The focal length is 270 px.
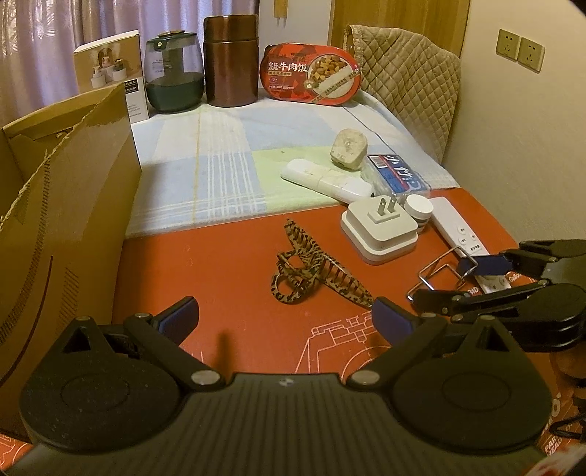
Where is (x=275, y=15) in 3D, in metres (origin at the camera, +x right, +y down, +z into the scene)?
(-0.040, -0.797, 0.767)

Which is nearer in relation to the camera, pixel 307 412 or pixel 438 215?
pixel 307 412

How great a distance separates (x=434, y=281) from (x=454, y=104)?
29.52 inches

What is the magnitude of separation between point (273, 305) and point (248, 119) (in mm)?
358

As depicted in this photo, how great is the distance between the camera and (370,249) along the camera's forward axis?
230 millimetres

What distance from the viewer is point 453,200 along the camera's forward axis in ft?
1.046

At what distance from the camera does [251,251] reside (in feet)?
0.793

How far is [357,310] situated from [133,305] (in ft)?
0.591

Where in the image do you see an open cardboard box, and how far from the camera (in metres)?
(62, 205), 0.125 metres

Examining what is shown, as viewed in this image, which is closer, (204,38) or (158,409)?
(158,409)

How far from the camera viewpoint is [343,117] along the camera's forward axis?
1.571ft

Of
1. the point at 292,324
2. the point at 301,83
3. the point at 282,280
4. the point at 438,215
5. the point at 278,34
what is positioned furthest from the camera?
the point at 278,34

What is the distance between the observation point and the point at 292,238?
249 mm

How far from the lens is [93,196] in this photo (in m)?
0.173

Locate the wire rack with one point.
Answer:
(438,261)

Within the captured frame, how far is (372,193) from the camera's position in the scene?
29.6 cm

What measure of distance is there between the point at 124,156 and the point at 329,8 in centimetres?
59.3

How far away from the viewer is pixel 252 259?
23.6cm

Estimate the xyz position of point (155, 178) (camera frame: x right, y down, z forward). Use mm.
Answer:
(-167, -70, 315)
